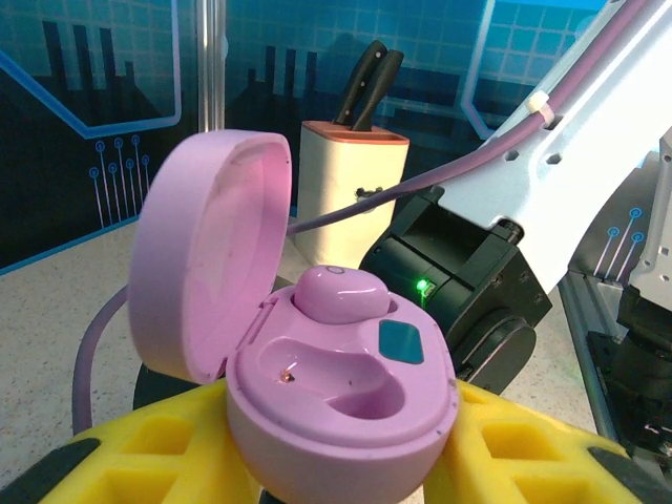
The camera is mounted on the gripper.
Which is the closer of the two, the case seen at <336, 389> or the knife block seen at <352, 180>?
the case
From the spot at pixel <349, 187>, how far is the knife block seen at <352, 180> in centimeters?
roughly 1.1 cm
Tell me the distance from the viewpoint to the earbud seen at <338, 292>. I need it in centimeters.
roughly 8.2 cm
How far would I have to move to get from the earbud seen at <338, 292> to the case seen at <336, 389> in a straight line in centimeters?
roughly 2.0 cm
